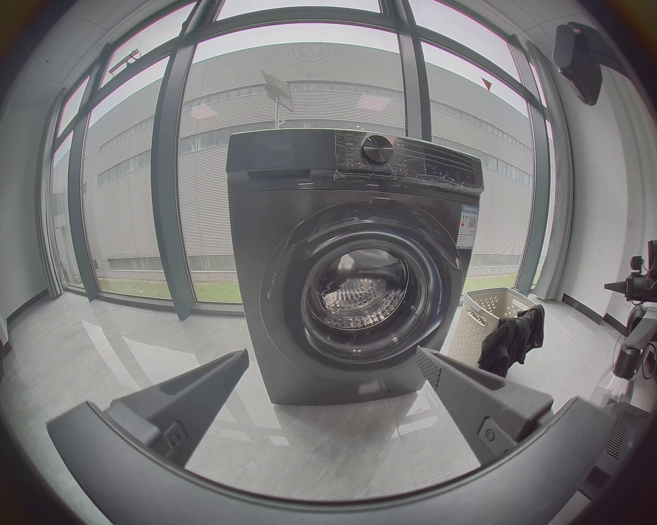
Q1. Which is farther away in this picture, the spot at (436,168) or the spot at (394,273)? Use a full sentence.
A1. As for the spot at (436,168) and the spot at (394,273), the farther away is the spot at (394,273).

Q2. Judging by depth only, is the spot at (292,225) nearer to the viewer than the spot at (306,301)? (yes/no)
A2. yes

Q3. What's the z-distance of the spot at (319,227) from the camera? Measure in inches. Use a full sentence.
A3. The spot at (319,227) lies at roughly 12.8 inches from the camera.

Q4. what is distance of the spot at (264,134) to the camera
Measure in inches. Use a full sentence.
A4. Seen from the camera, the spot at (264,134) lies at a depth of 11.0 inches.

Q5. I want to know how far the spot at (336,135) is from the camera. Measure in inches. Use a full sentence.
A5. The camera sees the spot at (336,135) at a depth of 11.4 inches.

